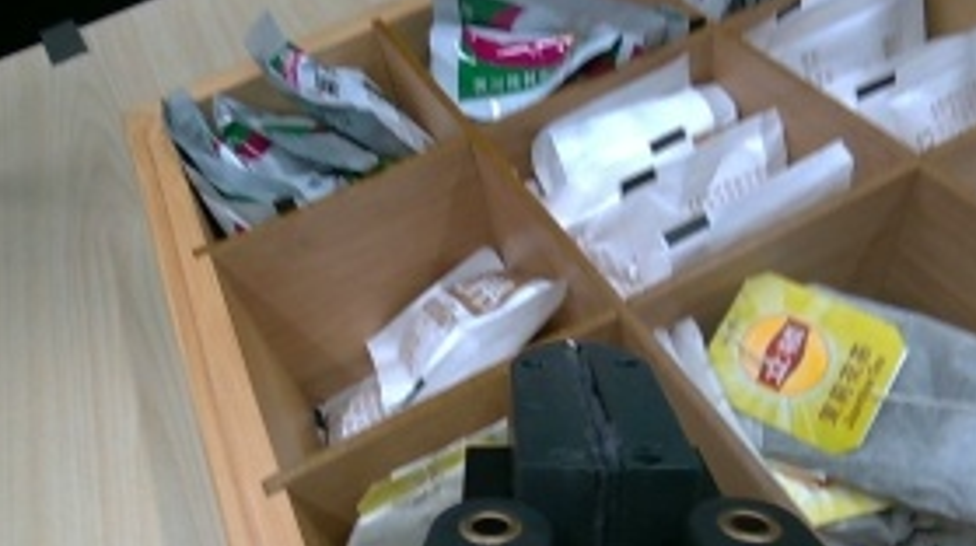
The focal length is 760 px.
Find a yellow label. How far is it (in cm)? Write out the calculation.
Location: (809, 369)
Edge pixels: (725, 322), (884, 402)
Span in pixels = sqrt((884 - 725)^2 + (402 - 322)^2) = 178 px
Real span ≈ 3.2 cm
Distance from the camera = focal length * real span / span in pixels = 760 * 3.2 / 178 = 13.7 cm
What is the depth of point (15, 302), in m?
0.296
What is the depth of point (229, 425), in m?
0.142
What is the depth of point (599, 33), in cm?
20.3
